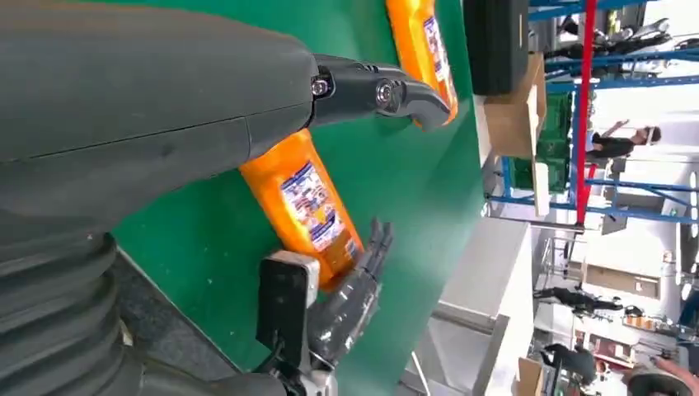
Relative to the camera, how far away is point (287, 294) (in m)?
0.331

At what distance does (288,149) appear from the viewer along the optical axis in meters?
0.341

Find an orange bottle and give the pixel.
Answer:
(309, 202)

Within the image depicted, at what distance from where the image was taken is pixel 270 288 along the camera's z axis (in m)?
0.338

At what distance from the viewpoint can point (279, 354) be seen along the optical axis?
1.111 feet
